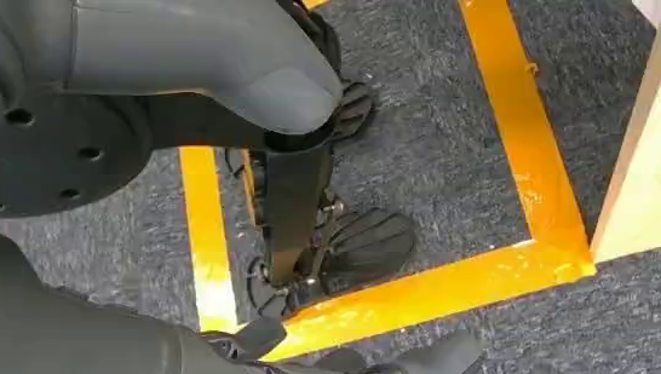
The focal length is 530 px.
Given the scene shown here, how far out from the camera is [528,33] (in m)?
0.715

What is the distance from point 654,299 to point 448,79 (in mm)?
377

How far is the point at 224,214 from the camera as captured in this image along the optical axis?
0.799 m

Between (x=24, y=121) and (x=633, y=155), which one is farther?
(x=633, y=155)

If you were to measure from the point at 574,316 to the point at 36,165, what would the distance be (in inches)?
22.01

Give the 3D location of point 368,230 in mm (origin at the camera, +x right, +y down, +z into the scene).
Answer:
(51, 58, 687)

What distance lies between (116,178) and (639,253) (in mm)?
564

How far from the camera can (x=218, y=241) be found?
2.580 feet

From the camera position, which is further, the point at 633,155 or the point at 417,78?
the point at 417,78

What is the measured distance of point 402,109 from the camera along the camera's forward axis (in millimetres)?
744

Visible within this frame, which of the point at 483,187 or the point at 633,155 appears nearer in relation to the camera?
the point at 633,155

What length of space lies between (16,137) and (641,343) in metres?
0.603

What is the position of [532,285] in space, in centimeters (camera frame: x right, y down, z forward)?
(23.8, 11.6, 60.7)

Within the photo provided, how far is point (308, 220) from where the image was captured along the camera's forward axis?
488 mm

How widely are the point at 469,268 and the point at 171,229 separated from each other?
1.507 feet

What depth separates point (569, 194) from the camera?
0.625m

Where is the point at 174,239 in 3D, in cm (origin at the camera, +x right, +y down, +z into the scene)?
(-24.0, 8.1, 81.3)

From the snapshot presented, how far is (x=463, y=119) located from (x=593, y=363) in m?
0.341

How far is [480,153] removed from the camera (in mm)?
683

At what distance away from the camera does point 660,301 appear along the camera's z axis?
55.4cm

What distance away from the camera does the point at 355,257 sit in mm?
678

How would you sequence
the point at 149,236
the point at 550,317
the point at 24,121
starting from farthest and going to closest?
the point at 149,236 > the point at 550,317 > the point at 24,121

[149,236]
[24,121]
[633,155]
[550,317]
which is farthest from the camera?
[149,236]
